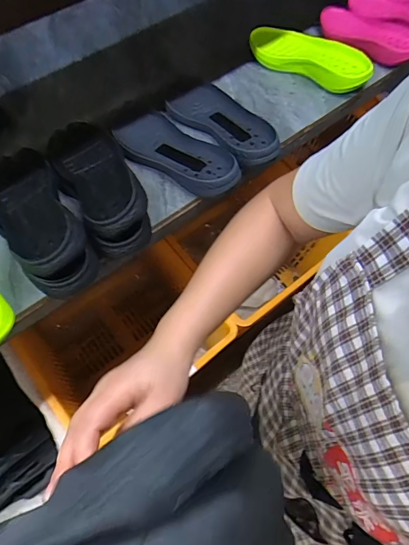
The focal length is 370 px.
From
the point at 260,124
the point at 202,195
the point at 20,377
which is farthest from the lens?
the point at 20,377

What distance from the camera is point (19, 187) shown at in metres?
0.63

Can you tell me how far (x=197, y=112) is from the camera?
71.5 centimetres

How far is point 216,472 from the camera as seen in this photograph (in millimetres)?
193

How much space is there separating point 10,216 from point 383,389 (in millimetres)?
581

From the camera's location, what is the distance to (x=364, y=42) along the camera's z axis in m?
0.77

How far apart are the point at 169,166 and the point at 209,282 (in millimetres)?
321

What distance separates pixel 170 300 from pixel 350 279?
1112 mm

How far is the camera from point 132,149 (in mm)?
673

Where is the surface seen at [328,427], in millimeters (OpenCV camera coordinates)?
(96, 119, 288)

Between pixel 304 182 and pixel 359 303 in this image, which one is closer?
pixel 359 303

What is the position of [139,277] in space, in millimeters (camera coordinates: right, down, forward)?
(-252, 19, 1455)

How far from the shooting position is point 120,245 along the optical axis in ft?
1.75

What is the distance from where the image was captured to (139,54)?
0.90m

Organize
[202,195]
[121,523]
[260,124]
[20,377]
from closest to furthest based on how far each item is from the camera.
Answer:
[121,523] < [202,195] < [260,124] < [20,377]

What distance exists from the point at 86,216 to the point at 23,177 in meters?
0.22

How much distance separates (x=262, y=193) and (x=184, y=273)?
2.248 feet

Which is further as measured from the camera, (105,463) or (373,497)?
(373,497)

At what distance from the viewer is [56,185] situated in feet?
2.05

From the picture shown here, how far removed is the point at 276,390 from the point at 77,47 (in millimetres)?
977

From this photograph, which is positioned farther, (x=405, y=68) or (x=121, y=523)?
(x=405, y=68)

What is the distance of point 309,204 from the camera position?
0.34m

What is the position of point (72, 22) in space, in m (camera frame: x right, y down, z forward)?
(-0.354, -0.673, 1.002)
